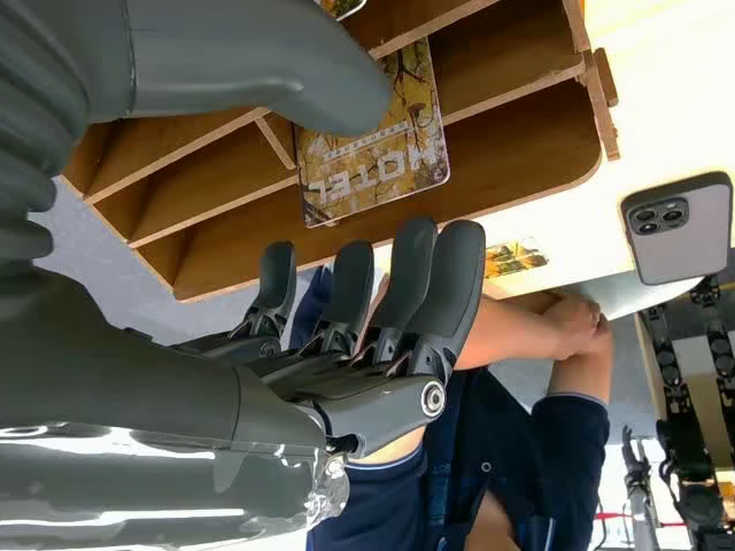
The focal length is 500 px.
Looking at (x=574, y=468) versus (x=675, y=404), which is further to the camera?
(x=675, y=404)

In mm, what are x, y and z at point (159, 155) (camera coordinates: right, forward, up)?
(-71, 170, 41)

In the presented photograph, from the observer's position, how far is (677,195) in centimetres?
32.7

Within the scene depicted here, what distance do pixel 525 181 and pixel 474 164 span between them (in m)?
0.020

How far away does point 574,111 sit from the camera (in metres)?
0.149

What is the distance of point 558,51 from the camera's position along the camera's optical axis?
0.127m

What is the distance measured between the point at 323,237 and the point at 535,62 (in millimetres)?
100

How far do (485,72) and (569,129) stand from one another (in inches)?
1.25

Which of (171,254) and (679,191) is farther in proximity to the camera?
(679,191)

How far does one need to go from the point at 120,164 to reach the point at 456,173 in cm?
12.2

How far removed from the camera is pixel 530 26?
0.450ft

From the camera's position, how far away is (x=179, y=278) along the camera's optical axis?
22.5 cm

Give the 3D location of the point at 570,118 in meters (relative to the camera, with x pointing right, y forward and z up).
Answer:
(0.062, 0.148, 0.048)

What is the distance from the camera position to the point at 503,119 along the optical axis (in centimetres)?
16.2

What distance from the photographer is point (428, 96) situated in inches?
5.58

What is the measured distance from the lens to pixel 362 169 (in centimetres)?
15.0
